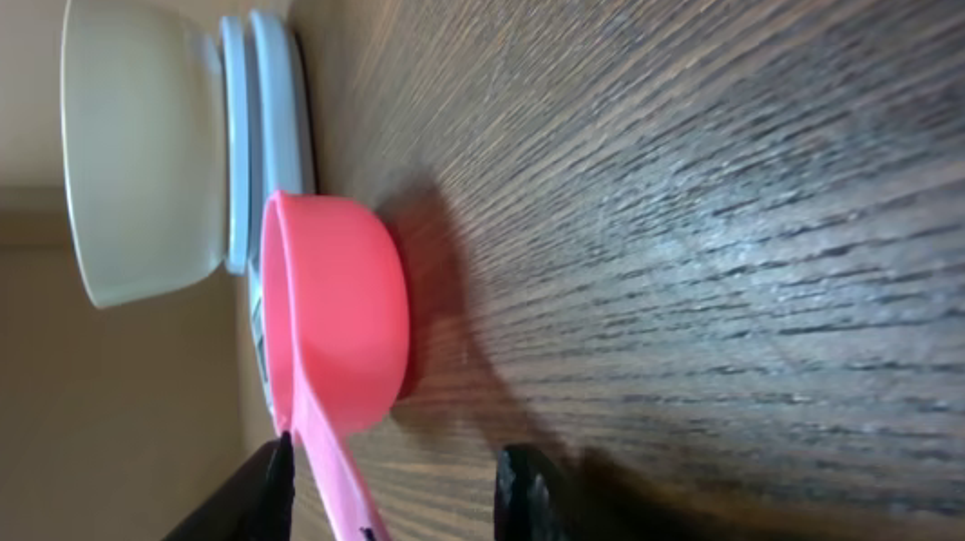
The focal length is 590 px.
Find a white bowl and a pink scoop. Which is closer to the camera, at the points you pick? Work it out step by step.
White bowl: at (143, 102), depth ~ 25.1 cm
Pink scoop: at (335, 319), depth ~ 14.1 cm
Comparison: 14.1 < 25.1
Answer: pink scoop
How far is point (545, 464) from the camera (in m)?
0.083
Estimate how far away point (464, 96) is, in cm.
12.4
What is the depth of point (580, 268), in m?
0.089
